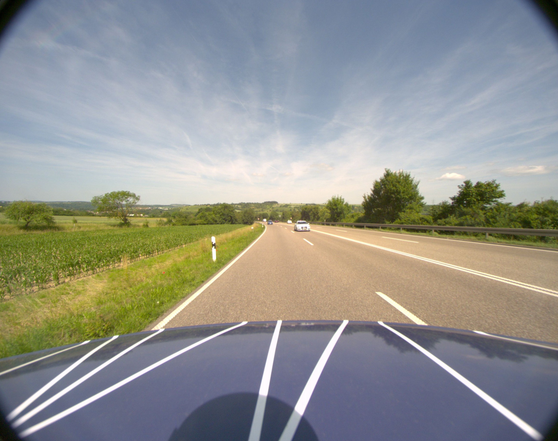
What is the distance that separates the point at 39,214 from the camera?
3743 cm

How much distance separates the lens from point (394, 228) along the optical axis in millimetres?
23419

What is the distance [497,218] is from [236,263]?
17.4 metres

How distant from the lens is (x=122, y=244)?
19174 millimetres

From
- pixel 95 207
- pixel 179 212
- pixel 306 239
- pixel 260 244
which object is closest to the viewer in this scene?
pixel 260 244

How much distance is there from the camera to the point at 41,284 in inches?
279

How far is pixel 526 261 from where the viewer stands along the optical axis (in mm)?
7022

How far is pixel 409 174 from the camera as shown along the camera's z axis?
25575mm

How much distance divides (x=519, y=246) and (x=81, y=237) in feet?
132

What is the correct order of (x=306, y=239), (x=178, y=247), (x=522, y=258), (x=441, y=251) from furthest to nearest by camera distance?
(x=178, y=247) → (x=306, y=239) → (x=441, y=251) → (x=522, y=258)

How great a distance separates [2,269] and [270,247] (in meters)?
12.5

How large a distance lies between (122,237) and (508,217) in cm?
3558

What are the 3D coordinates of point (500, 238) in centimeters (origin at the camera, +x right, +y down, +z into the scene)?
(1398, 100, 1242)

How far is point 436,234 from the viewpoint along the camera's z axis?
1556 cm

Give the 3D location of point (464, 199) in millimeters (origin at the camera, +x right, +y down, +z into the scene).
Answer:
(15929, -1969, 16914)

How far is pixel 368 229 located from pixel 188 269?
2510cm

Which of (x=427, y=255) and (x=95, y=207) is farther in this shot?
(x=95, y=207)

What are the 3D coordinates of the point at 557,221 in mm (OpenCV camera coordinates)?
(14782, -58, 10455)

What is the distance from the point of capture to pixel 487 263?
6794mm

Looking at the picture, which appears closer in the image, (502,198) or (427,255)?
(427,255)

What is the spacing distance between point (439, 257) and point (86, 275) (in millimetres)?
15928

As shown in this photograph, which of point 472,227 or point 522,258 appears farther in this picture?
point 472,227

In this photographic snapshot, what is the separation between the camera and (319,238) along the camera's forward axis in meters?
17.0
